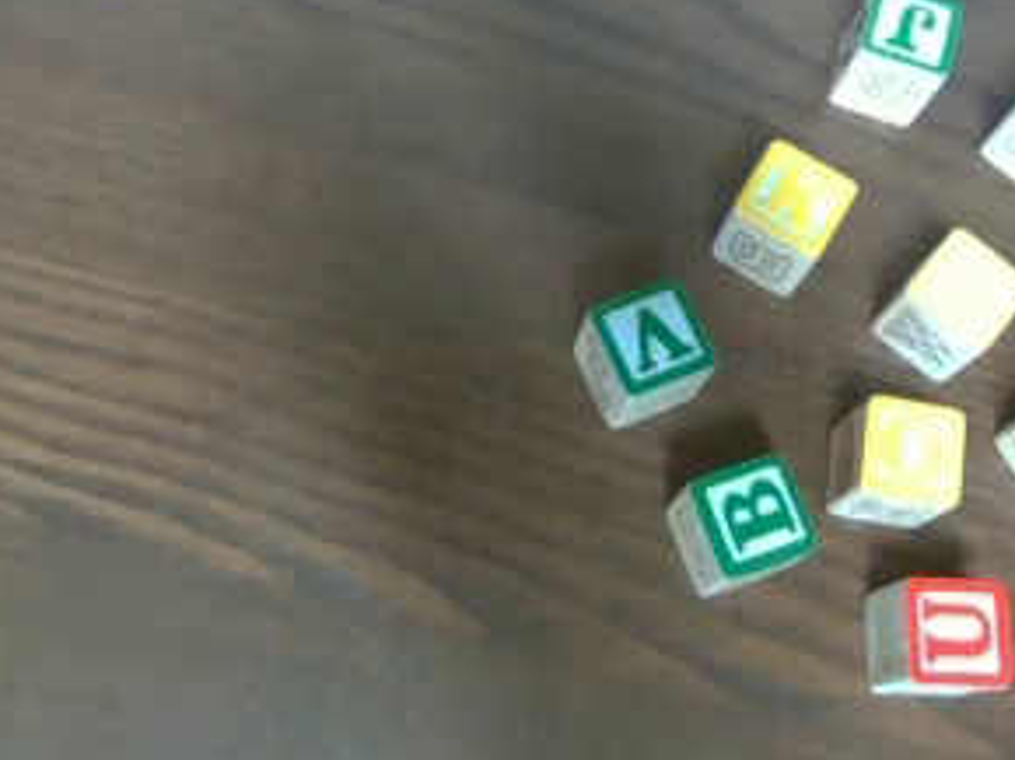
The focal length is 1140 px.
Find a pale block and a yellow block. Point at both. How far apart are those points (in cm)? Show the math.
Pale block: at (642, 341), depth ≈ 33.1 cm
Yellow block: at (796, 197), depth ≈ 34.7 cm
Offset in the image plane ≈ 6.7 cm
Depth offset = 34.7 − 33.1 = 1.6 cm
Total distance = √(offset in the image plane² + depth offset²) = √(6.7² + 1.6²) = 6.9 cm
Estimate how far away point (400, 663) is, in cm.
33.3
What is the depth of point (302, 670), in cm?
33.0
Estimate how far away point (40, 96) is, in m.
0.37
